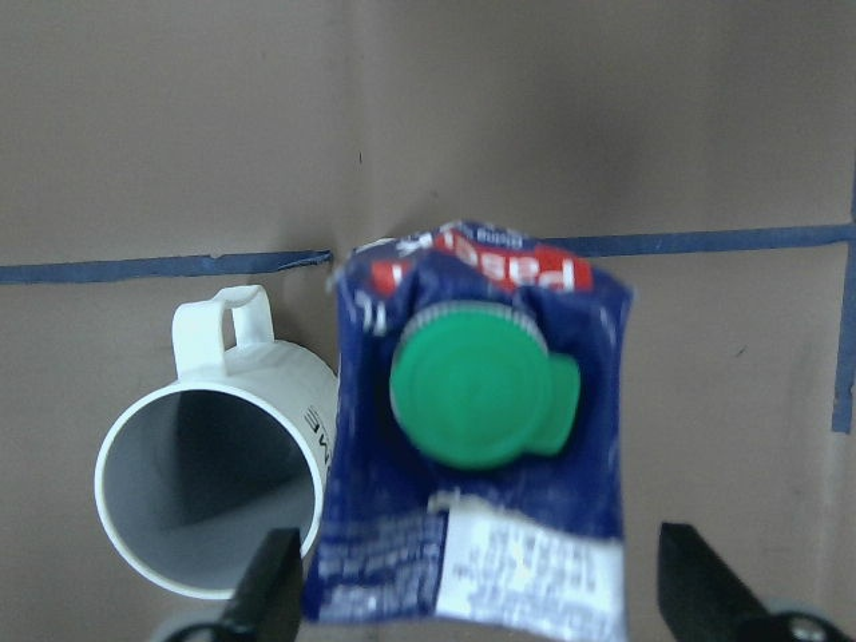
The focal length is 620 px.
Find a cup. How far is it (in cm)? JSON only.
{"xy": [216, 460], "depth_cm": 30.0}
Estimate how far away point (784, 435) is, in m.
0.323
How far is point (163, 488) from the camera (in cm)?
25.3
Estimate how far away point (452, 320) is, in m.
0.137
